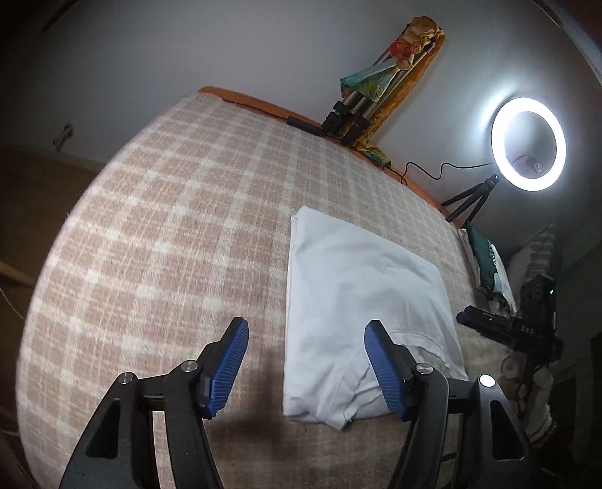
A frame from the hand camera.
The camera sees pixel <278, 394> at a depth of 0.143 m.
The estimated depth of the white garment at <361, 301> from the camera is 0.217 m.
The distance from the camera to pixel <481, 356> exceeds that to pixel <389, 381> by 0.232 m.
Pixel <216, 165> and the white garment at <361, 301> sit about 0.210 m from each other.
